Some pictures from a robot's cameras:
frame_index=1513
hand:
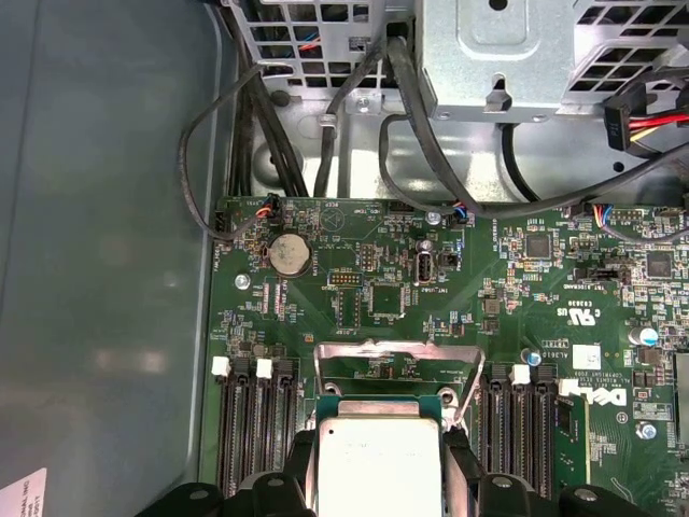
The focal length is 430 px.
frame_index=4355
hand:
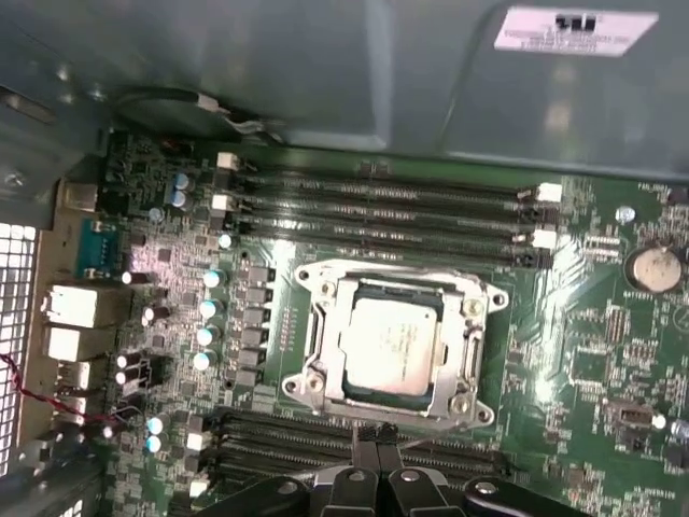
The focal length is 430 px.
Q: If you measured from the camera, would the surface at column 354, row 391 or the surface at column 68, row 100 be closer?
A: the surface at column 68, row 100
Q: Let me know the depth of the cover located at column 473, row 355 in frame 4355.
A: 7.8 in
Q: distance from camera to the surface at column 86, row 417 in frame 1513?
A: 4.9 in
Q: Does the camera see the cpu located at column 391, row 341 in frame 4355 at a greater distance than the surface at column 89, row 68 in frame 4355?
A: yes
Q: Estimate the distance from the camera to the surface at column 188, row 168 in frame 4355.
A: 8.7 in
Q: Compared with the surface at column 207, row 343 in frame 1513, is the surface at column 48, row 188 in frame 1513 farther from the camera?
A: no
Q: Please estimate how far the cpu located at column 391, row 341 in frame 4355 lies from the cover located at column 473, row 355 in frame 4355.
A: 1.5 in
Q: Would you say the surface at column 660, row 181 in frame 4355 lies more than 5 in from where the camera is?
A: yes
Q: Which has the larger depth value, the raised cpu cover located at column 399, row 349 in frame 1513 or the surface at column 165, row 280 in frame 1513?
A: the raised cpu cover located at column 399, row 349 in frame 1513
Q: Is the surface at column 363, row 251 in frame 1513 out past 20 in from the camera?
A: no
